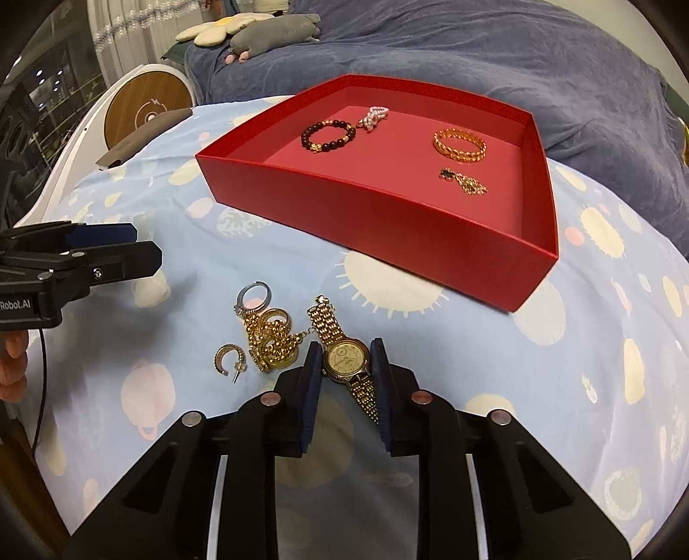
Compare the depth of the spot at x=417, y=264 and the spot at x=354, y=429. Which is farther? Tell me briefly.
=> The spot at x=417, y=264, I'd say.
Please tell me the depth of the spot at x=465, y=319 as seen from the camera. Answer in a sentence.
=> It's 132mm away.
What's the distance from my viewpoint to the spot at x=565, y=257? Tell me briefly.
=> Around 149mm.
need distance the spot at x=354, y=429 to the spot at x=346, y=409
Tell me briefly.
=> Around 10mm, point to point.
Identify whichever of the spot at x=346, y=409 and the spot at x=411, y=189 lies farther from the camera. Answer in a sentence.
=> The spot at x=411, y=189 sits farther back.
